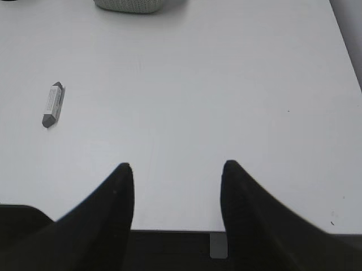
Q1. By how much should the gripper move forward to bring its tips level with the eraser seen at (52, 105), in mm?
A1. 243 millimeters

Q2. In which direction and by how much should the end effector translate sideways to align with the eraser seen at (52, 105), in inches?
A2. left by 6.2 inches

